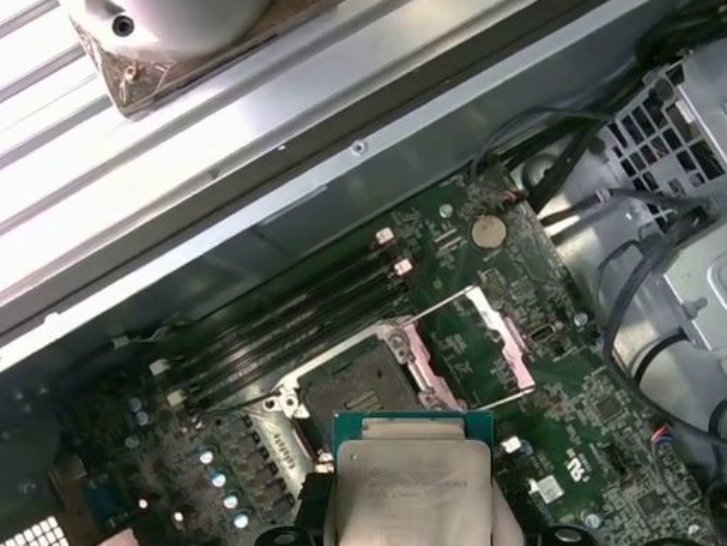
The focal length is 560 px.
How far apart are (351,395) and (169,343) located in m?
0.111

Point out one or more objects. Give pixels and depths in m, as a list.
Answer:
- cpu cover [476,346]: 0.323 m

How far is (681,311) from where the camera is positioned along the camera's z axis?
0.798ft

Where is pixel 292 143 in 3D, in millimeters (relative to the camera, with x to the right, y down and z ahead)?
(-23, -42, 185)

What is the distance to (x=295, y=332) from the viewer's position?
0.328 m

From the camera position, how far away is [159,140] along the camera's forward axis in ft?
1.216

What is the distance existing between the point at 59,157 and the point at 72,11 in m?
0.091

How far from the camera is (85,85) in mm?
379

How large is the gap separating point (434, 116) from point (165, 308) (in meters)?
0.177

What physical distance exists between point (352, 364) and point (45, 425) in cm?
16.0

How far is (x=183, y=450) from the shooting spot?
1.070ft

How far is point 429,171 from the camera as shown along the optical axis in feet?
1.000

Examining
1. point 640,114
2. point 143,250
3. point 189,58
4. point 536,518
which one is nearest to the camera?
point 536,518

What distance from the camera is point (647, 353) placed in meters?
0.321

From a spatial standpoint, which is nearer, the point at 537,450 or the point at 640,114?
the point at 640,114

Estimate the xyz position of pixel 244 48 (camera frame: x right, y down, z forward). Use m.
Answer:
(-0.077, -0.145, 0.365)

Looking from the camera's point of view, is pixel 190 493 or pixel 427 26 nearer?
pixel 190 493

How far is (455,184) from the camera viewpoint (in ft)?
1.090
